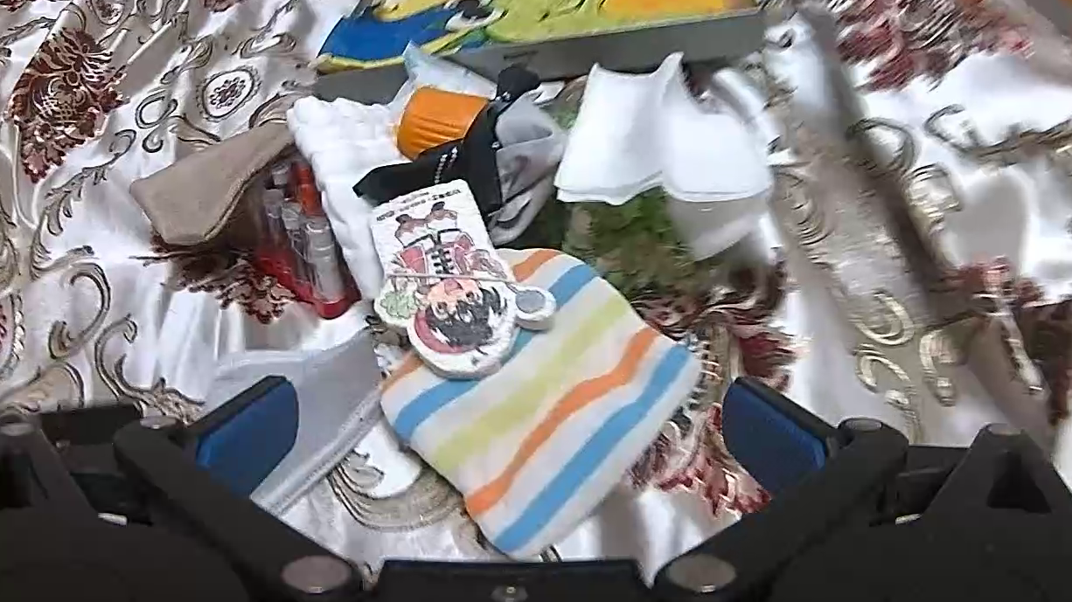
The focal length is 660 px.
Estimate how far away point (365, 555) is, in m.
0.246
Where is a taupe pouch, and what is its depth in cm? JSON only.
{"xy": [212, 200], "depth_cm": 33.0}
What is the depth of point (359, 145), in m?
0.335
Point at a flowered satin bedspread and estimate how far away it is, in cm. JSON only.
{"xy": [80, 121], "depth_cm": 49.1}
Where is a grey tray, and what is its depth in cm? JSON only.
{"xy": [630, 51], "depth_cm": 50.7}
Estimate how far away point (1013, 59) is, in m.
0.363
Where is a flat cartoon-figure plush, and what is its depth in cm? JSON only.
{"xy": [448, 297], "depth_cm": 29.0}
